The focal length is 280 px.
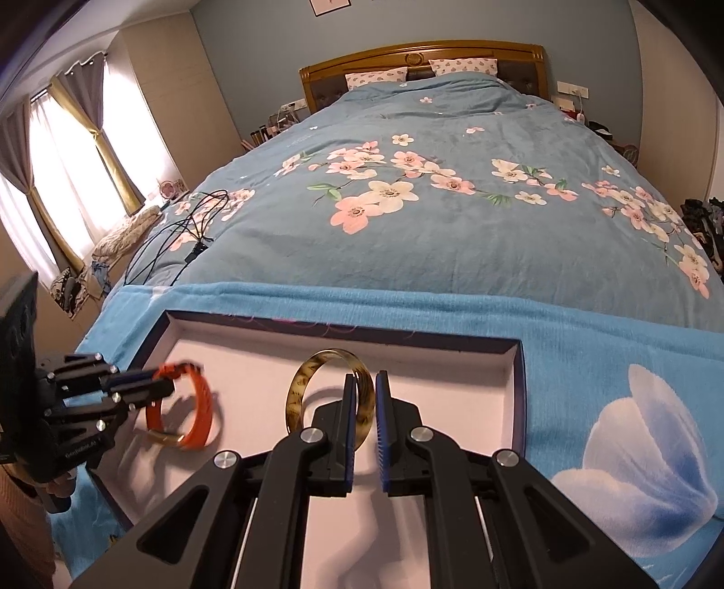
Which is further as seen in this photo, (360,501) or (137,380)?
(137,380)

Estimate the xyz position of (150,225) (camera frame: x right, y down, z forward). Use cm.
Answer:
(-167.2, -69.6, 163.3)

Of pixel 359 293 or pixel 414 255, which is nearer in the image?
pixel 359 293

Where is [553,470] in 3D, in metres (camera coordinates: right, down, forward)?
(0.098, 0.081, 0.102)

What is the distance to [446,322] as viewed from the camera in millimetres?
175

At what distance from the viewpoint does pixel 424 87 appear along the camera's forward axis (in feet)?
3.964

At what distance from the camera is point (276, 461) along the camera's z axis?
6.5 centimetres

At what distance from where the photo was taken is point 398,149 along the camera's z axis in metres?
0.601

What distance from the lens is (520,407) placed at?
0.111 m

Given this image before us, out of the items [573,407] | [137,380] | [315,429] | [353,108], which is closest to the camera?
[315,429]

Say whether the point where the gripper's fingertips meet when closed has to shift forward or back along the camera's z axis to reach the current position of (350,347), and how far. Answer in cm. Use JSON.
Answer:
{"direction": "forward", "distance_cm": 3.7}

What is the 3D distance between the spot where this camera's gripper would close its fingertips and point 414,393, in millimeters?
38

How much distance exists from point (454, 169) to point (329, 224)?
0.330 meters

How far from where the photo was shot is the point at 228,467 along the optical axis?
61 mm

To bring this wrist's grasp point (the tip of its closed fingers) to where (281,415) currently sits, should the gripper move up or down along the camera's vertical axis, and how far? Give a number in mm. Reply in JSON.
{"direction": "down", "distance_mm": 27}

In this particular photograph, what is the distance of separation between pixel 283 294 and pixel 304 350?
6.8 cm

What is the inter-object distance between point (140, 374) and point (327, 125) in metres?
1.383

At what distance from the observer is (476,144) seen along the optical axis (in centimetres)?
62.9

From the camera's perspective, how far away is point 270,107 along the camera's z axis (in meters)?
1.893

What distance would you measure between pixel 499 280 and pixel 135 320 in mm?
470

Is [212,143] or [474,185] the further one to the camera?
[212,143]

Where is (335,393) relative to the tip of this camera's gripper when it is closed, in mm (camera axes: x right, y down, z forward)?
(-19, 12, 36)

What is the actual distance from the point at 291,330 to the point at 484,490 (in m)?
0.145

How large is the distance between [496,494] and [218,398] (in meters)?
0.189

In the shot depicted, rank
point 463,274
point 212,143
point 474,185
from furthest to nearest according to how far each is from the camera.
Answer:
point 212,143, point 474,185, point 463,274

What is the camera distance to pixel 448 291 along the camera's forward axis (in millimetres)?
305

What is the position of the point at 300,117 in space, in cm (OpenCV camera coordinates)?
(-54.5, -168.8, 191.5)
